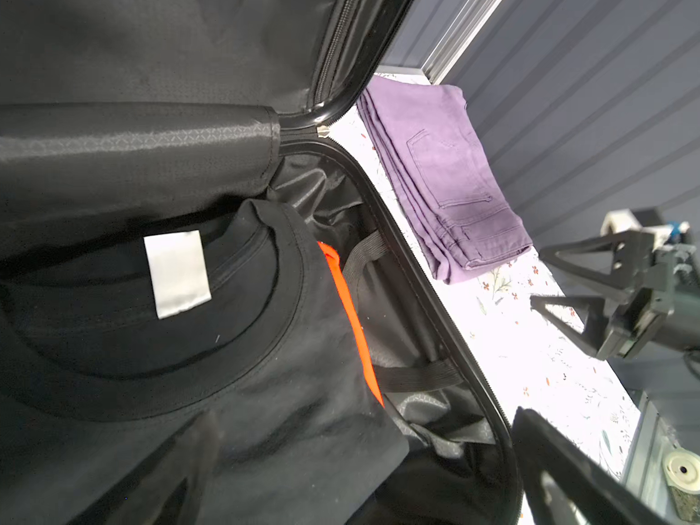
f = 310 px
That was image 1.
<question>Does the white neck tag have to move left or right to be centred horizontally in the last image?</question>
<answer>right</answer>
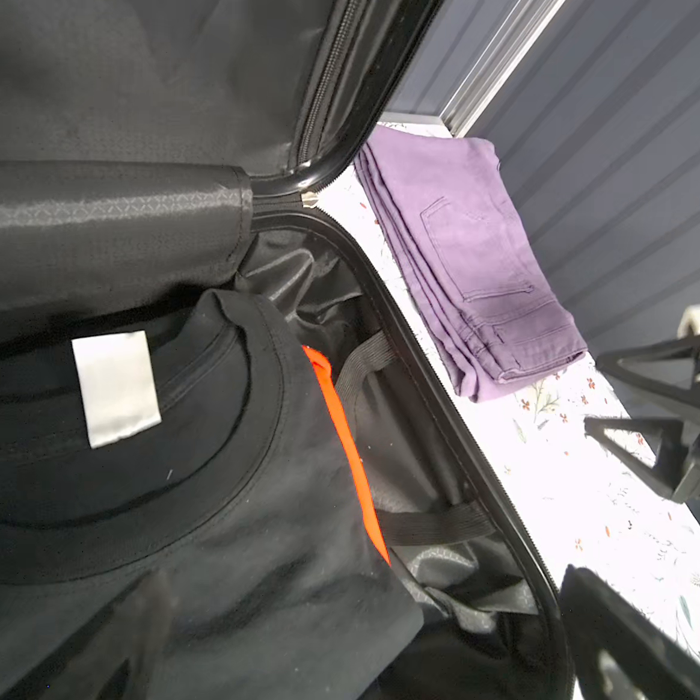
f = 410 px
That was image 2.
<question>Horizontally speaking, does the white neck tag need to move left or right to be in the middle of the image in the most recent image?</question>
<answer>right</answer>
